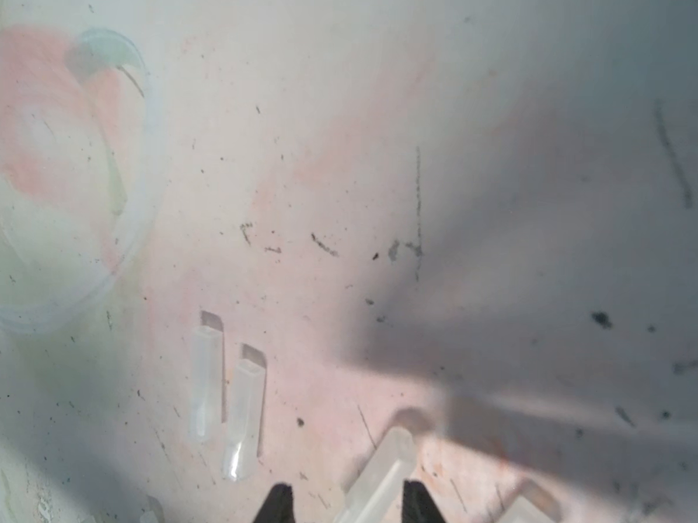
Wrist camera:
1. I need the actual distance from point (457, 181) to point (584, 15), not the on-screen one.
3.6 cm
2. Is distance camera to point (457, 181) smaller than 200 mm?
Yes
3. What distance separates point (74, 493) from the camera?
26.1 cm
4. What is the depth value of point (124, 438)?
20.5 cm
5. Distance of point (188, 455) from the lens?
17.5 cm
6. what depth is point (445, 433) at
10.7 cm
